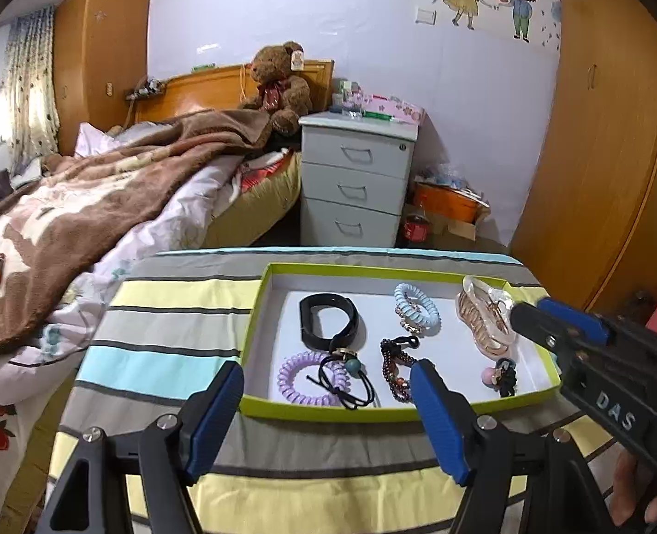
1. The grey nightstand at (358, 180): how much farther than the teal bead at (354, 365)?
[1] 745 mm
[2] 232 mm
[3] 1335 mm
[4] 416 mm
[1]
2. camera to the small pink charm at (498, 374) distance pls
[1] 116 mm
[2] 635 mm
[3] 205 mm
[4] 361 mm
[3]
3. Depth-wise, which is further back, the cola bottle at (415, 228) or the striped tablecloth at (168, 360)?
[1] the cola bottle
[2] the striped tablecloth
[1]
4. Find the depth of the brown blanket at (99, 212).
[1] 543 mm
[2] 1202 mm
[3] 1788 mm
[4] 808 mm
[1]
5. The teddy bear at (279, 92) is how far from the camera?
[1] 177 mm
[2] 312 mm
[3] 968 mm
[4] 549 mm
[3]
6. Measure the brown blanket at (99, 212) to the small pink charm at (498, 374), straight line.
[1] 845 mm
[2] 443 mm
[1]
7. Please compute the straight-line distance between the cola bottle at (415, 228) and the grey nightstand at (358, 180).
[1] 508 mm
[2] 833 mm
[3] 310 mm
[4] 190 mm
[3]
8. depth of the spot at (105, 196)
[1] 2195 mm
[2] 346 mm
[3] 640 mm
[4] 1186 mm
[3]
